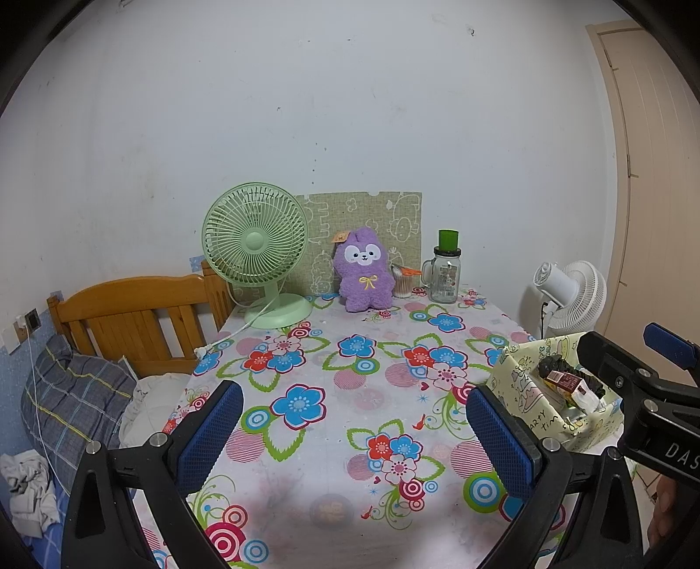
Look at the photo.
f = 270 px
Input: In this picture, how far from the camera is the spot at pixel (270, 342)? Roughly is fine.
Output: 548 mm.
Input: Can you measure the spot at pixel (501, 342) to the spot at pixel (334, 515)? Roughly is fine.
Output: 454 mm.
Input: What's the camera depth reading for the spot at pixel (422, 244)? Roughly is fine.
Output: 768 mm.
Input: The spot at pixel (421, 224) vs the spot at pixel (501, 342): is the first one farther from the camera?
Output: Yes.
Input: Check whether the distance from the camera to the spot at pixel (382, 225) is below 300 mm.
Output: No.
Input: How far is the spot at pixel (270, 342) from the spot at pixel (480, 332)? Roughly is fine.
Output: 453 mm.
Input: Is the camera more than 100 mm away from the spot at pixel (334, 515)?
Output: Yes.
